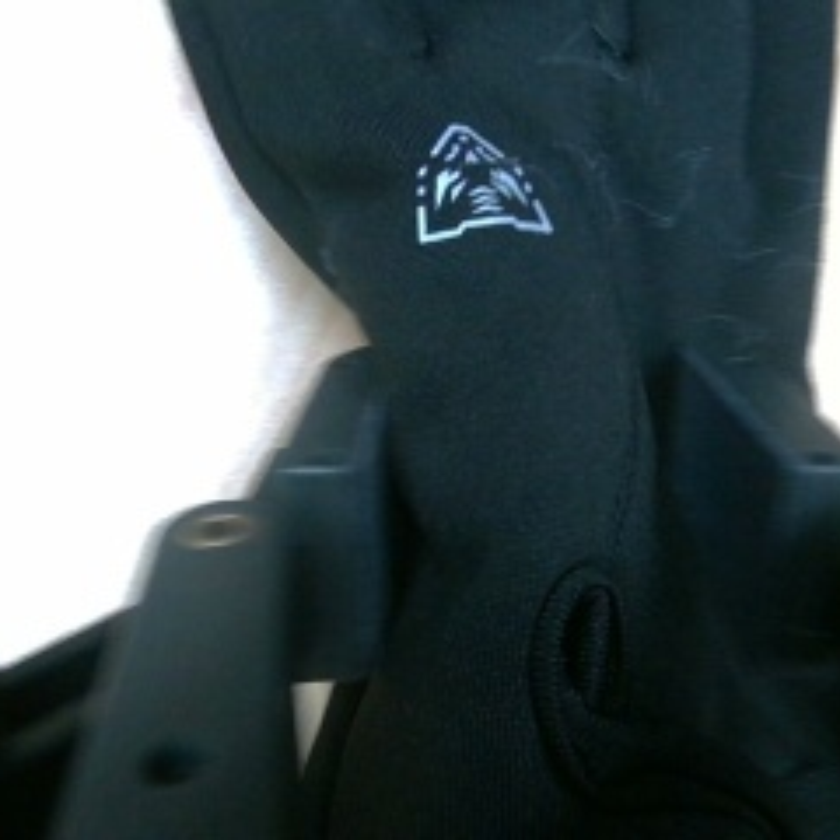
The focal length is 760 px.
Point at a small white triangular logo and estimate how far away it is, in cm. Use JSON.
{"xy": [481, 183], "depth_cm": 9.7}
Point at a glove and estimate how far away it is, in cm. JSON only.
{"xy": [516, 460], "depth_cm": 8.9}
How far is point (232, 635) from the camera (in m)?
0.061
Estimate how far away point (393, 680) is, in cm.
8.5
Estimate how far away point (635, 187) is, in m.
0.109
